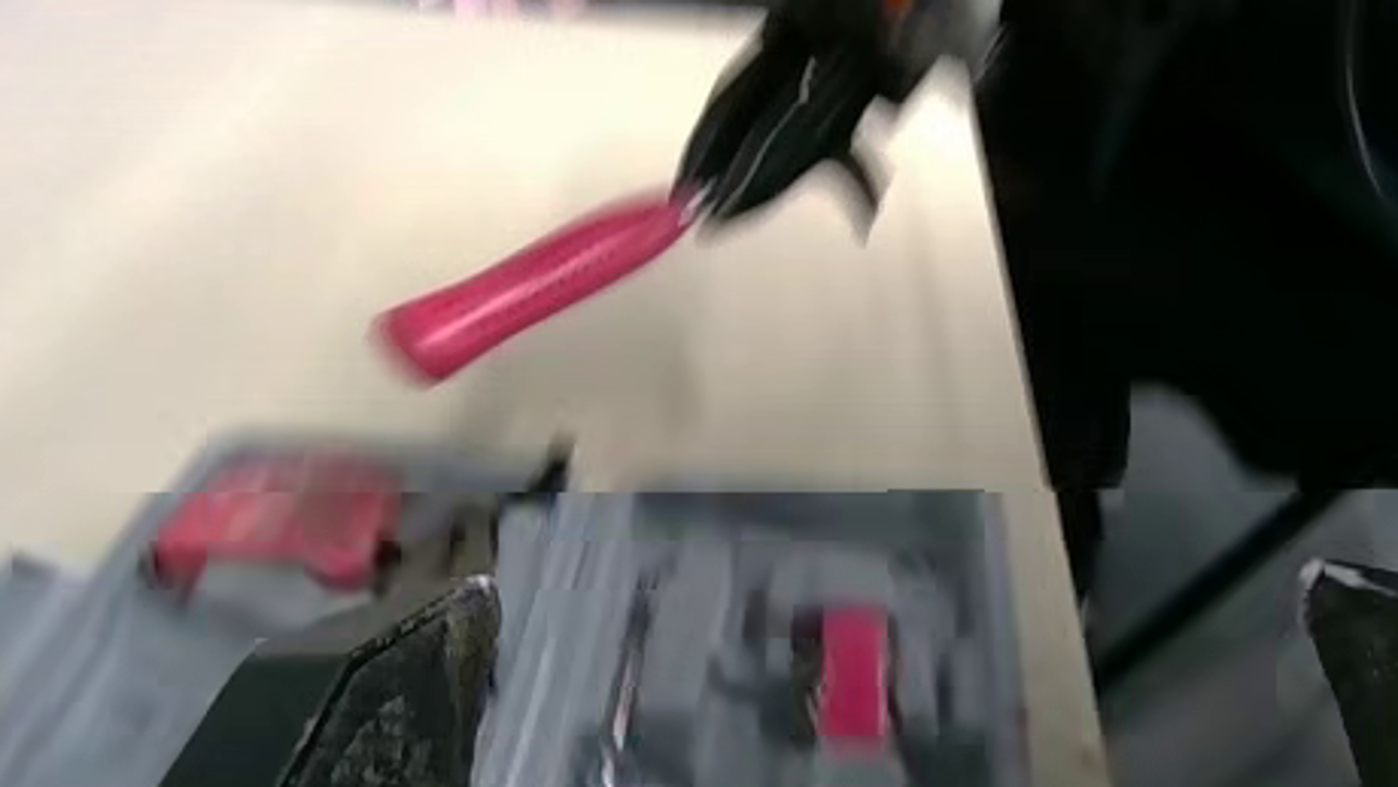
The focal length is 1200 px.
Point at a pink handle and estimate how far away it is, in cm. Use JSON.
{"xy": [448, 326], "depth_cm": 28.0}
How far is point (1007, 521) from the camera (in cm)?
37.7
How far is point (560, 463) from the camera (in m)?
0.369
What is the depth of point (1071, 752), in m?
0.311
